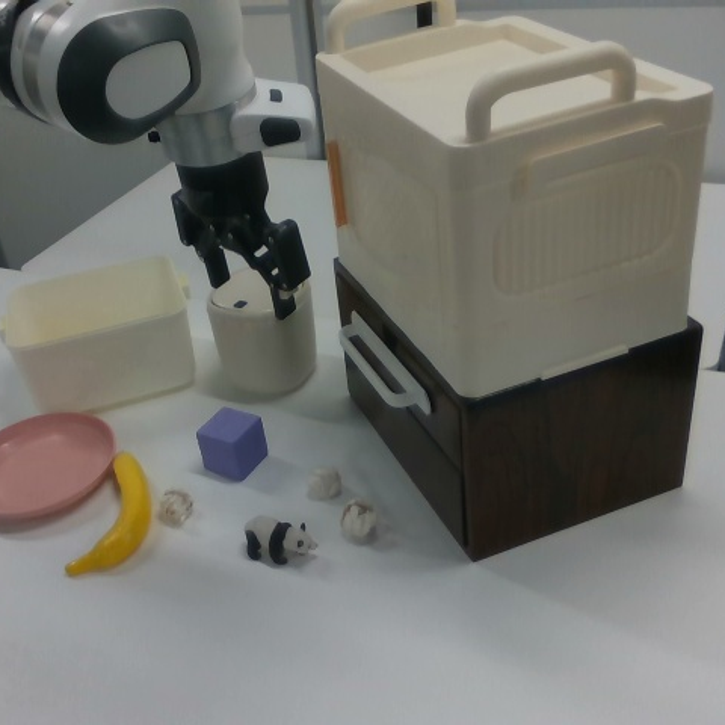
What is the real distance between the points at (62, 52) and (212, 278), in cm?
31.7
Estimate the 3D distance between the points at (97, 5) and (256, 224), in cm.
23.2
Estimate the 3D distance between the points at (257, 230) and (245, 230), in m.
0.013
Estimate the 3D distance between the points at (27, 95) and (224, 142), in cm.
15.4
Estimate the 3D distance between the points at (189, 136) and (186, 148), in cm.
1.2
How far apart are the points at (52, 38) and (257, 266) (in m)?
0.267
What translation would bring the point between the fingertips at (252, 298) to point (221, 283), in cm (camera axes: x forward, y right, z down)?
2.4, -3.3, -1.7
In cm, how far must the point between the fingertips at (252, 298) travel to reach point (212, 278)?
4.7
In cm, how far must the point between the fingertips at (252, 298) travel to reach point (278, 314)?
4.8
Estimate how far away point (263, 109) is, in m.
0.726
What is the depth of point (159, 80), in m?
0.646
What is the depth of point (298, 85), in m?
0.769
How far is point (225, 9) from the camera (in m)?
0.677
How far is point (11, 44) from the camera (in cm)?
65.6
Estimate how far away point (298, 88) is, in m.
0.762
